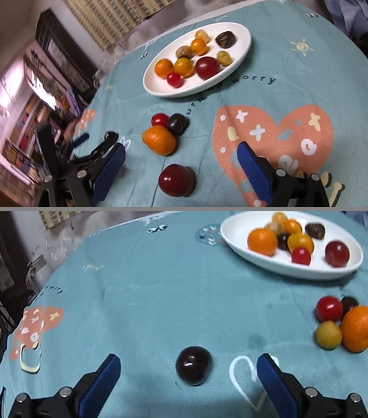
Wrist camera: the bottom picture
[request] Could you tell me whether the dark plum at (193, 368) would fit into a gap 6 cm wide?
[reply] yes
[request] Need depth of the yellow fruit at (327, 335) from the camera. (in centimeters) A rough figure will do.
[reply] Estimated at 12 cm.
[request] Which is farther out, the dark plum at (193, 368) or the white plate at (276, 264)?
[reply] The white plate sits farther back.
